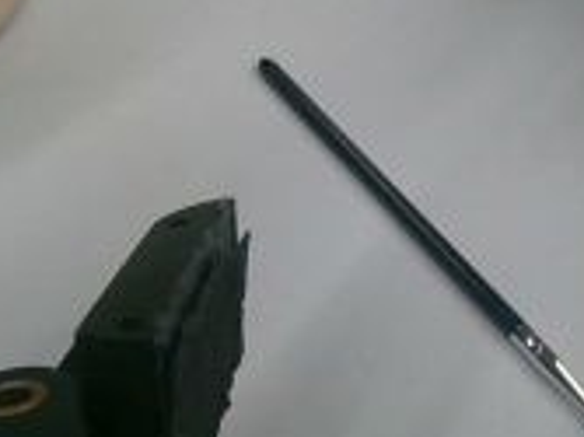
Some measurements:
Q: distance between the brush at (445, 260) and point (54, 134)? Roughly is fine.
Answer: 12 centimetres
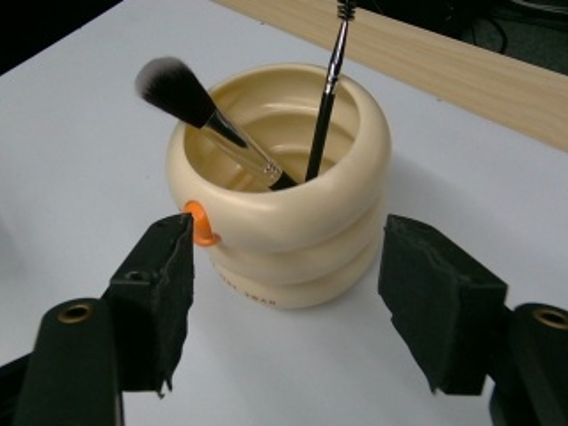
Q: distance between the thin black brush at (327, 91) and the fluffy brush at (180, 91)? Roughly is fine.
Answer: 7 centimetres
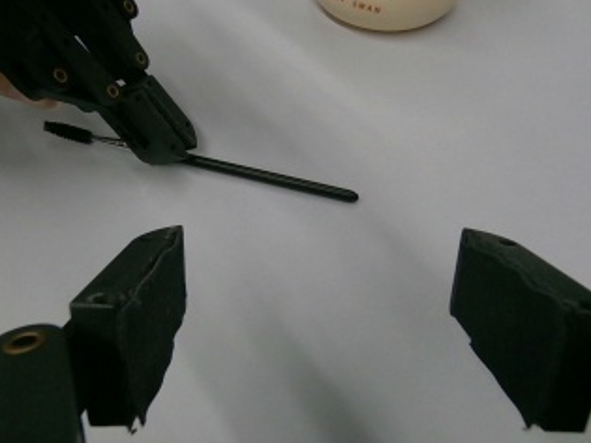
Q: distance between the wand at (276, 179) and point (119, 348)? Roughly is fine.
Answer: 14 centimetres
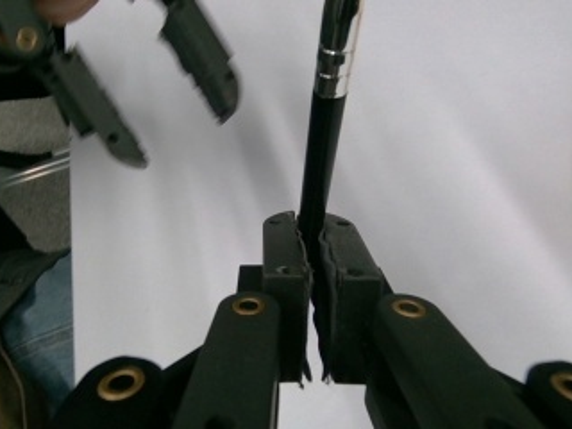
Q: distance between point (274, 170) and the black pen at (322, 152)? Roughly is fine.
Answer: 18 centimetres
